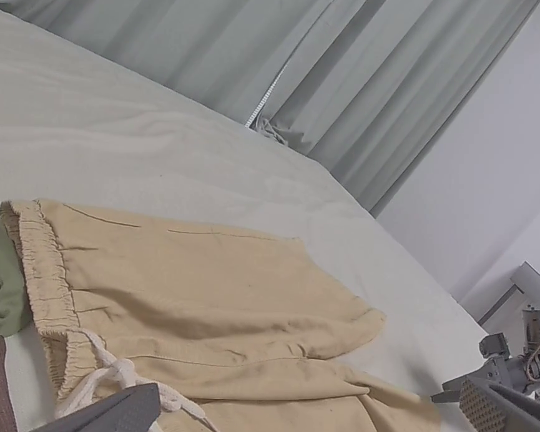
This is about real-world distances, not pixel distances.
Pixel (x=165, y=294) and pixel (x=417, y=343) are 506 millimeters apart.
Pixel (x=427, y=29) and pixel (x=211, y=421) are 1897 millimeters apart.
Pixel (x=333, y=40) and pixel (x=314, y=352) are 1364 millimeters apart.
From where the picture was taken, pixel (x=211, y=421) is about 215 millimeters away.
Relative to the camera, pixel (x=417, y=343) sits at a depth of 557 millimeters.
